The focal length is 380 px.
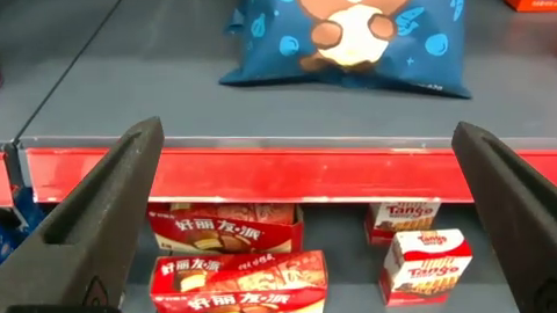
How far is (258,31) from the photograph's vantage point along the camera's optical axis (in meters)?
0.293

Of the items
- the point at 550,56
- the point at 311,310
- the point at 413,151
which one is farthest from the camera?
the point at 311,310

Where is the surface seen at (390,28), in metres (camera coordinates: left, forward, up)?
(-0.081, 0.271, 0.093)

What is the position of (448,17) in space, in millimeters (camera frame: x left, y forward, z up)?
(-123, 269, 100)

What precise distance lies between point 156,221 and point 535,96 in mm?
534

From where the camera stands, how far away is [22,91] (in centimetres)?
32.9

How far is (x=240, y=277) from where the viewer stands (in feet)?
1.697

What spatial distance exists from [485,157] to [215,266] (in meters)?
0.475

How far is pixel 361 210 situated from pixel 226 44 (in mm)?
425

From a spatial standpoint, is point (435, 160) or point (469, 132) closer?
point (469, 132)

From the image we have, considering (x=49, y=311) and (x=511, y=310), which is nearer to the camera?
(x=49, y=311)

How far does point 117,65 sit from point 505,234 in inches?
13.79

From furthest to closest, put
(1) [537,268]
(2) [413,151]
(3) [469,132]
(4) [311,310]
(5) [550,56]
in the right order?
(4) [311,310] > (5) [550,56] > (2) [413,151] > (3) [469,132] > (1) [537,268]

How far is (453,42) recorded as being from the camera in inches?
10.84

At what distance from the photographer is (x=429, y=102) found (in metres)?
0.303

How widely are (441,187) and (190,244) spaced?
45.8cm

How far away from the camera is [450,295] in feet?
1.952

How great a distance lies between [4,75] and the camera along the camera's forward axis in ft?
1.133

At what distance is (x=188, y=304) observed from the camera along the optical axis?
521 millimetres

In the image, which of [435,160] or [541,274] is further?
[435,160]

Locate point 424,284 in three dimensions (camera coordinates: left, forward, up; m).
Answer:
(-0.209, 0.550, -0.183)

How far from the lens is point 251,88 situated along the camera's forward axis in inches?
12.81

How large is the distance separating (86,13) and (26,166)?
0.230 metres
